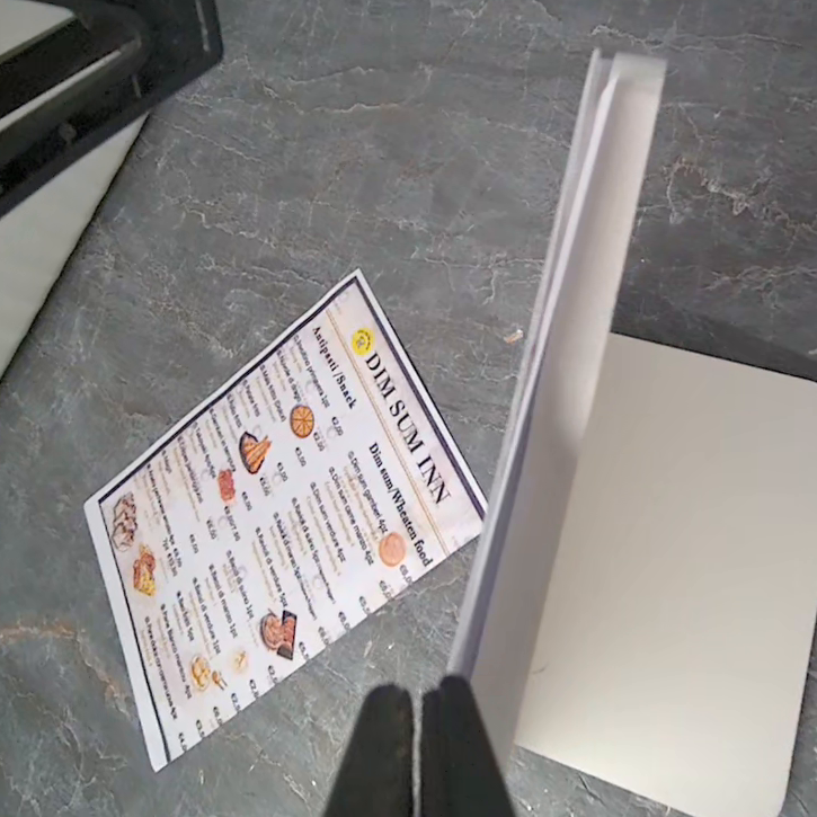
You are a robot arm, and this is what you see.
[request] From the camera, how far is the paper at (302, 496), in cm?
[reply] 37.5
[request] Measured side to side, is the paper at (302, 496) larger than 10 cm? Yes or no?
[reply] Yes
